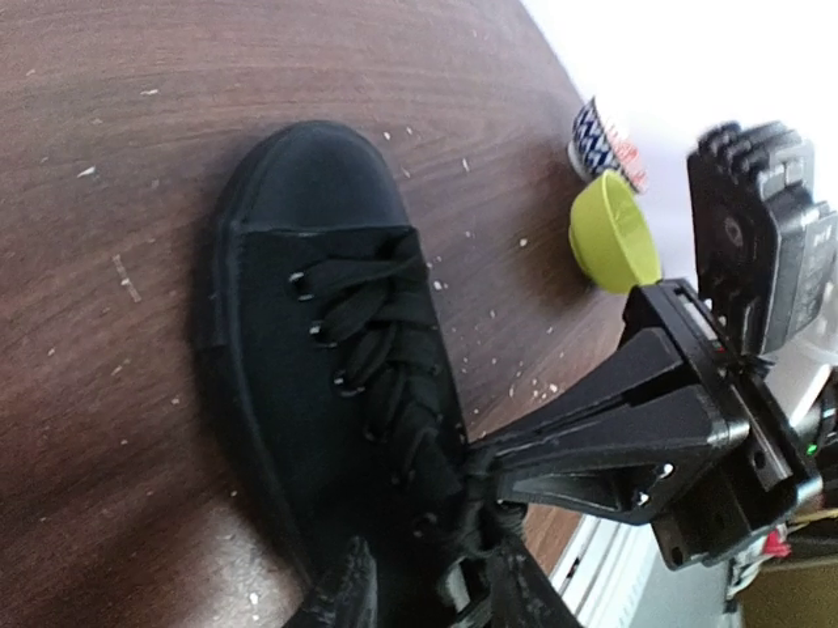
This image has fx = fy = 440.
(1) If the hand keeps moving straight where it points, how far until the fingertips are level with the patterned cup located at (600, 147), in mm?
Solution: 348 mm.
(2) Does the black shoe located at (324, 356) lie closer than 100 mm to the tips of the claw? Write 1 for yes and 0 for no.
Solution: 1
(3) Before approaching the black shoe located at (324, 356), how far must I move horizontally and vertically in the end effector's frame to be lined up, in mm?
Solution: Left 34 mm / up 25 mm.
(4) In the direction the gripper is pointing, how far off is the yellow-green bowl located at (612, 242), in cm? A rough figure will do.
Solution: 25 cm.
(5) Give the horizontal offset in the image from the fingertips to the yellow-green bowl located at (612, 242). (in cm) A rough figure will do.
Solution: Right 13 cm.
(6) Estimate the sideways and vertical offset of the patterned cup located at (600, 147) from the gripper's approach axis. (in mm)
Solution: Right 156 mm / up 88 mm.
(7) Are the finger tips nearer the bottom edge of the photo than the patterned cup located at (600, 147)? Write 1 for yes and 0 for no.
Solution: 1.
